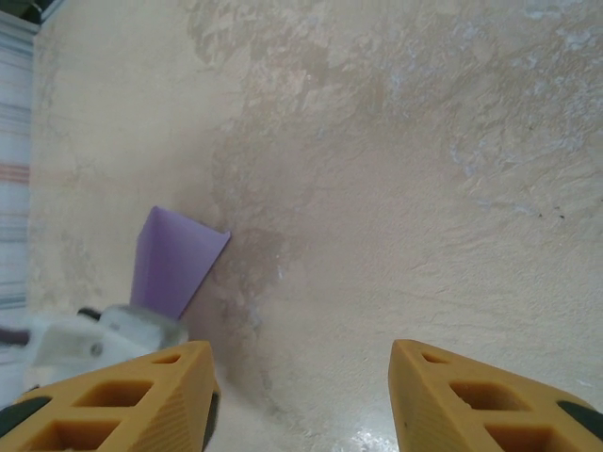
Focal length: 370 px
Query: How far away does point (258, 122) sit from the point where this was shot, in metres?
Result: 0.276 metres.
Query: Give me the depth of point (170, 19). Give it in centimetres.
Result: 35.8 centimetres.
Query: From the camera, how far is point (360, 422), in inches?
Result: 8.5 inches.
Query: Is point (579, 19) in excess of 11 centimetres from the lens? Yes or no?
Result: Yes.
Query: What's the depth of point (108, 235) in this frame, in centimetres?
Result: 42.6 centimetres.
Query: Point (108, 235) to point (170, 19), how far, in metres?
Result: 0.242 metres.
